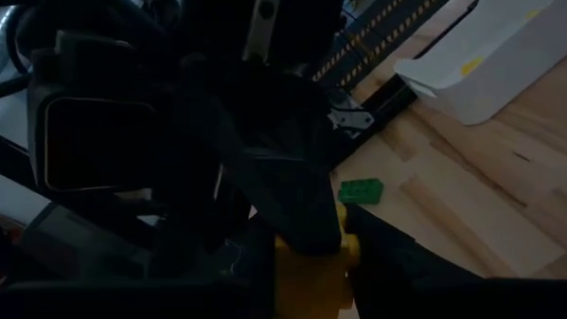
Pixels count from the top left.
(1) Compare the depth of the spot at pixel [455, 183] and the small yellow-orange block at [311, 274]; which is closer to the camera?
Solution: the small yellow-orange block at [311, 274]
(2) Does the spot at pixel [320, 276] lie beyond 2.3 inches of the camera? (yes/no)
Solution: yes
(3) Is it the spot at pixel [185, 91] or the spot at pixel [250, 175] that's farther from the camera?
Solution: the spot at pixel [185, 91]
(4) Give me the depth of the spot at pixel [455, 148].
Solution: 15.5 inches
